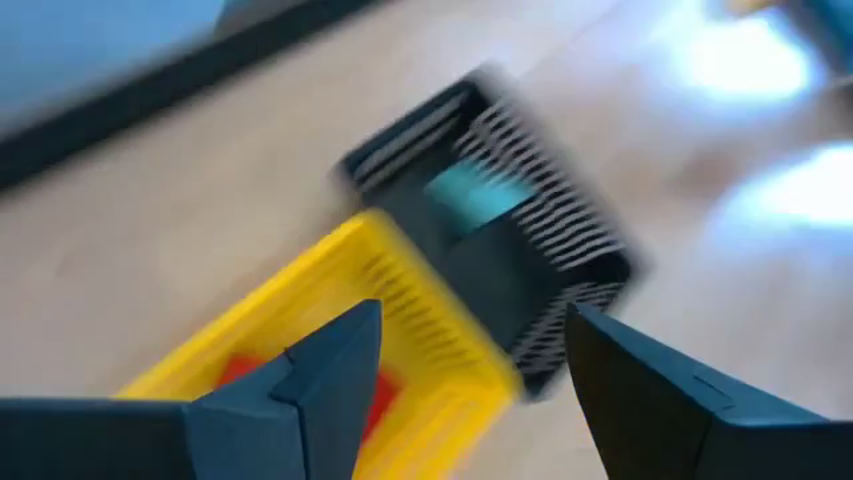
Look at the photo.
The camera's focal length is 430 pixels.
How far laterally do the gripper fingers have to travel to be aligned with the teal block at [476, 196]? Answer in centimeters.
1.8 centimeters right.
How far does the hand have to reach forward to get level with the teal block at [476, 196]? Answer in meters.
0.170 meters.
